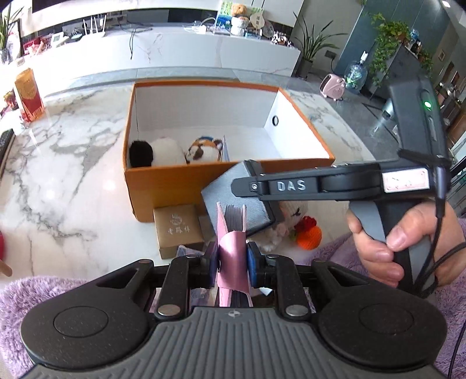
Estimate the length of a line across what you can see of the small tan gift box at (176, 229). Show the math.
Physical size ≈ 5.7 cm
Endpoints: (156, 234), (200, 225)
Size in the image = √((200 − 156)² + (234 − 225)²) = 45 px
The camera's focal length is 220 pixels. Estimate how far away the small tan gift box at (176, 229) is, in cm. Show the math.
Depth = focal length × physical size / size in the image = 220 × 5.7 / 45 = 27.9 cm
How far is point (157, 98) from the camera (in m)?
0.358
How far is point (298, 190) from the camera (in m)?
0.149
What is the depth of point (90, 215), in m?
0.285
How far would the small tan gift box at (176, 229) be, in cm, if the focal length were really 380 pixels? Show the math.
Depth = focal length × physical size / size in the image = 380 × 5.7 / 45 = 48.1 cm
